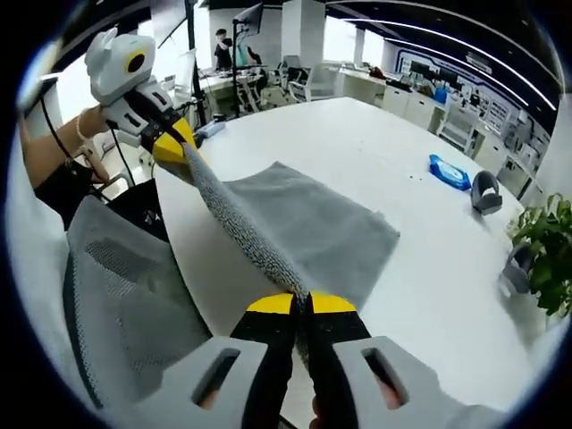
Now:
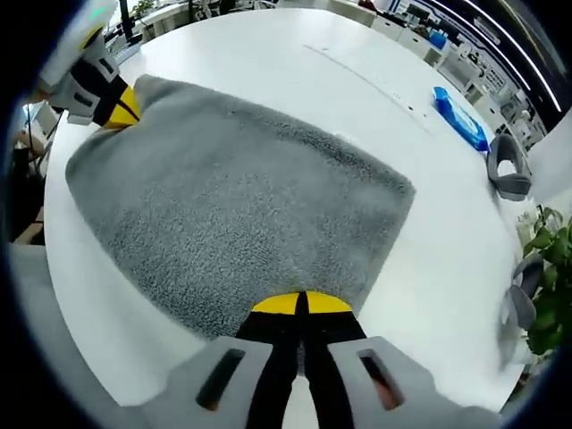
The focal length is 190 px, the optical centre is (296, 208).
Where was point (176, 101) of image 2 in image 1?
[295, 177]
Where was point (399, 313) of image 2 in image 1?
[412, 265]
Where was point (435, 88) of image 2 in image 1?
[430, 156]
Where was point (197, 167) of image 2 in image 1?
[322, 209]
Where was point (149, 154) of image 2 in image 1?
[293, 201]
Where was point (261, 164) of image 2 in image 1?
[348, 209]
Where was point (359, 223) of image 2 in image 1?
[387, 228]
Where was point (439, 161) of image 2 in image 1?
[428, 202]
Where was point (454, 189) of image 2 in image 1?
[438, 215]
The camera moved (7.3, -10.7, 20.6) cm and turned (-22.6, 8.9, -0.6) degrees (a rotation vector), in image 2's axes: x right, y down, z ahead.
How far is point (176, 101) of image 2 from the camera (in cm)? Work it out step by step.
Match in image 1: (295, 177)
Lens distortion: too large to triangulate
Depth by eye ~ 15.8 cm
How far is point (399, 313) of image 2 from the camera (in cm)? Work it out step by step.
Match in image 1: (412, 265)
Lens distortion: too large to triangulate
Depth by eye ~ 12.5 cm
